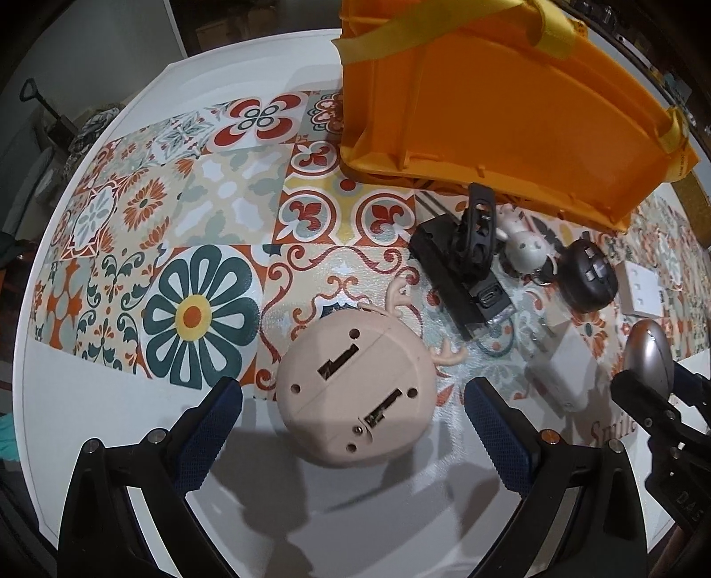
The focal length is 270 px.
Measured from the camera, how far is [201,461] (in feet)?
0.230

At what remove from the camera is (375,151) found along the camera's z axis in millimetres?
167

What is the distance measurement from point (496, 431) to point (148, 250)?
0.240m

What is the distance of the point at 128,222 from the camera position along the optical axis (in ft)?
0.570

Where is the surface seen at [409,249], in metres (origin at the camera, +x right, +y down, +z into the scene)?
(0.035, -0.033, 0.162)

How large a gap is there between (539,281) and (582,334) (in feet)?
0.181

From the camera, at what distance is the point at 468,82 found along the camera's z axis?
3.84 inches

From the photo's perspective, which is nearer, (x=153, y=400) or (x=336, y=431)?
(x=336, y=431)

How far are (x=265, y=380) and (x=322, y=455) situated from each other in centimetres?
5.5

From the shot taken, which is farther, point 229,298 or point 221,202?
point 221,202

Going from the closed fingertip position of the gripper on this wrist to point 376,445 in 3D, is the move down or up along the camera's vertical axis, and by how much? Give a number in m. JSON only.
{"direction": "down", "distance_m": 0.022}

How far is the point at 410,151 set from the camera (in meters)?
0.162

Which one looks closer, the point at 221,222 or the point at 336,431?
the point at 336,431

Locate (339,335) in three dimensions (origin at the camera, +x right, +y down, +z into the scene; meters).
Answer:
(-0.005, 0.014, 0.111)

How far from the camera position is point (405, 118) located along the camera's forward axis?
0.426ft

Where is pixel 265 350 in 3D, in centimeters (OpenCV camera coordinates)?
(-4.7, 2.6, 14.3)

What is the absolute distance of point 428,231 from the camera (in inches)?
5.68

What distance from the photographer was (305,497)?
11.9 cm

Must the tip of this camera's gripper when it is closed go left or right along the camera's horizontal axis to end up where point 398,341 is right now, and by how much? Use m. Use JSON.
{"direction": "right", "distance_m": 0.019}

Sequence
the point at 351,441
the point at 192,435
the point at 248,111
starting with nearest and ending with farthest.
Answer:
the point at 192,435, the point at 351,441, the point at 248,111

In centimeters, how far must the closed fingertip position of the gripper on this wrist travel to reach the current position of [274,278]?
7.2

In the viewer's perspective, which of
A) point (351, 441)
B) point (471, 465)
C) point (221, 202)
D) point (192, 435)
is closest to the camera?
point (192, 435)

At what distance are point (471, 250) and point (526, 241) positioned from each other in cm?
5.5

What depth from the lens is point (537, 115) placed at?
0.104 meters

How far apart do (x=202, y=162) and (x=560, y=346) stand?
298mm

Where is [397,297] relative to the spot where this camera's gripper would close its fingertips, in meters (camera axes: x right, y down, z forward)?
(0.025, -0.038, 0.023)

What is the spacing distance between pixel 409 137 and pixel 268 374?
16.2 cm
